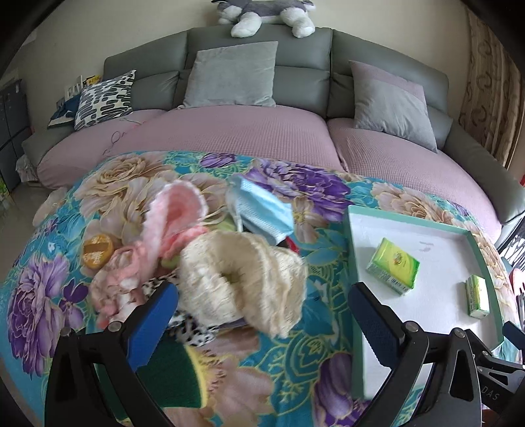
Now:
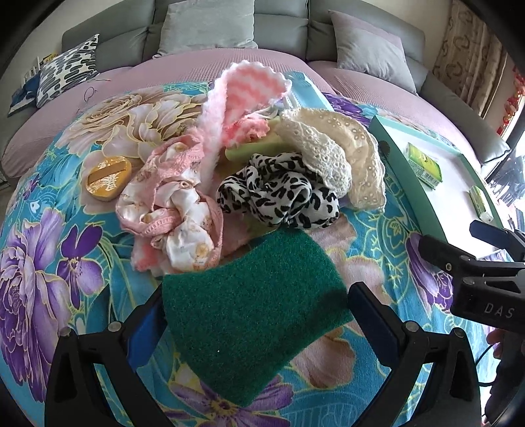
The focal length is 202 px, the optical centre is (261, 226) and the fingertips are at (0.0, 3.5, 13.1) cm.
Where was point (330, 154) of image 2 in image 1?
[197, 299]
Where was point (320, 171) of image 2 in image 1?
[188, 310]
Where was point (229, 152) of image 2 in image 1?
[164, 262]
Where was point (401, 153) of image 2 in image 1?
[367, 254]
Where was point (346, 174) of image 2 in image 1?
[221, 312]
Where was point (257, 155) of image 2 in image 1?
[173, 274]
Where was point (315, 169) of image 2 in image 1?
[185, 307]
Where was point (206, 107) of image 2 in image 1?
[146, 225]
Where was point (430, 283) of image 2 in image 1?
[338, 406]
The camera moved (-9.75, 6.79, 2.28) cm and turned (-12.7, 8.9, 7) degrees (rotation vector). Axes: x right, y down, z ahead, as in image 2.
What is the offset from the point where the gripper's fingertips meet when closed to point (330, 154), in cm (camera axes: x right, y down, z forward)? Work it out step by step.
In image 1: (197, 299)
Lens distortion: small
With the camera's turn undone = (197, 299) rotated by (12.7, -8.9, -7) degrees = (172, 263)
Shift in x = 172 - 330 = -158 px
Pixels from centre = 172 - 261 = -89 px
Depth = (focal length · move right - pixels from centre · move ahead) / shift = (202 · (-9.75) - (-89) · 2.28) / (-158) = (-1969.5 - (-202.92)) / (-158) = -1766.58 / (-158) = 11.2 cm
Right of the camera ≈ 4.2 cm
Down from the camera ≈ -4.4 cm
From the fingertips = (right, down, depth) - fingertips = (4.2, -4.4, 11.2) - (0.0, 3.5, 13.1) = (4.2, -7.9, -1.9) cm
Between the fingers? no
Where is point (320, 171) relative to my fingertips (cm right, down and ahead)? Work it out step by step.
In image 1: (188, 310)
Lens distortion: significant, but it mostly cancels in the depth
With the camera's turn undone = (188, 310) rotated by (12.7, -8.9, -7) degrees = (165, 275)
Shift in x = 165 - 320 = -155 px
Pixels from centre = 165 - 261 = -96 px
Depth = (focal length · move right - pixels from centre · move ahead) / shift = (202 · (-9.75) - (-96) · 2.28) / (-155) = (-1969.5 - (-218.88)) / (-155) = -1750.62 / (-155) = 11.3 cm
Right of the camera ≈ 3.5 cm
Down from the camera ≈ -3.2 cm
From the fingertips = (right, down, depth) - fingertips = (3.5, -3.2, 11.3) - (0.0, 3.5, 13.1) = (3.5, -6.7, -1.8) cm
Between the fingers? no
